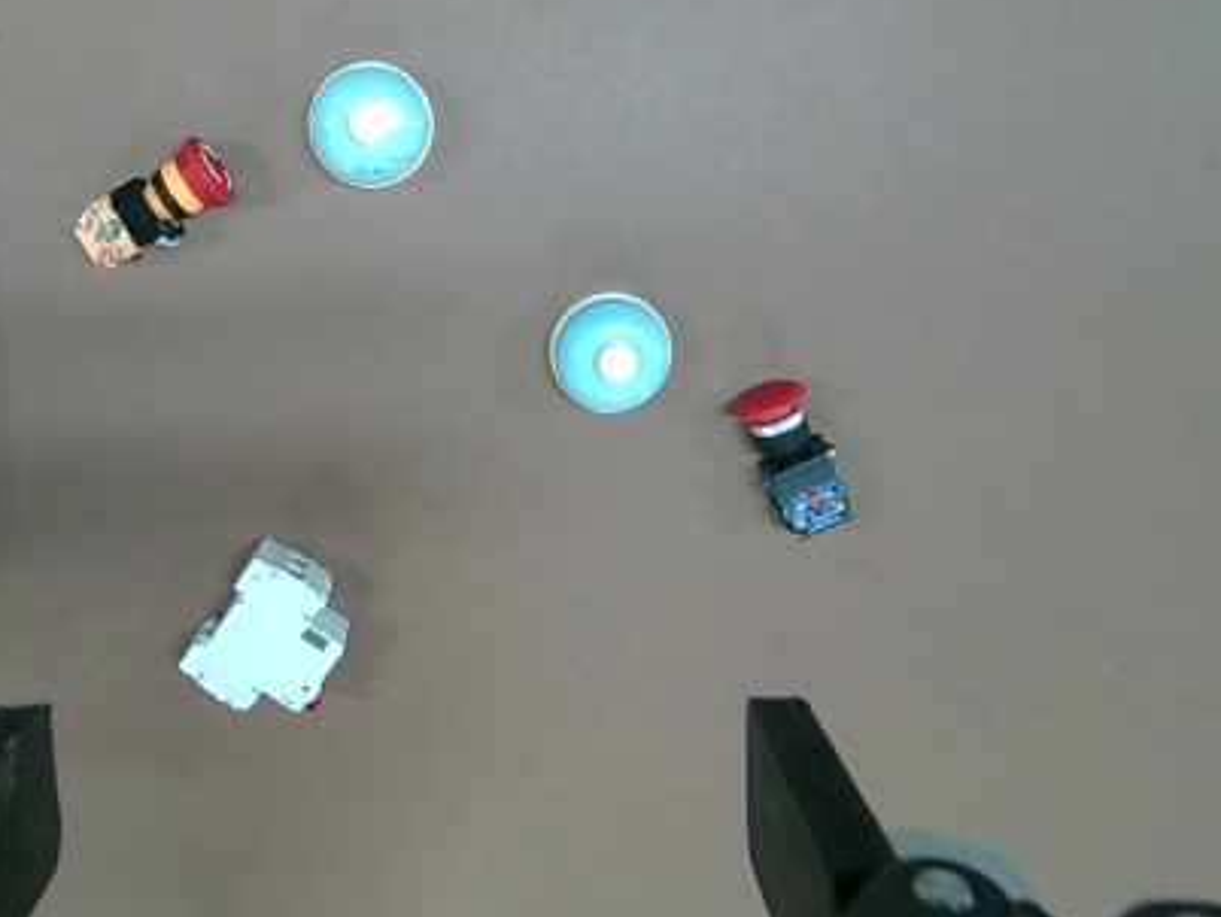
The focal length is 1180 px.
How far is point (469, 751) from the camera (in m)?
0.655
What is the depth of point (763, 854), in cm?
14.2
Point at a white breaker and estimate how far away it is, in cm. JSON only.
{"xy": [268, 630], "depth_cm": 60.4}
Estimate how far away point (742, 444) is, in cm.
63.6
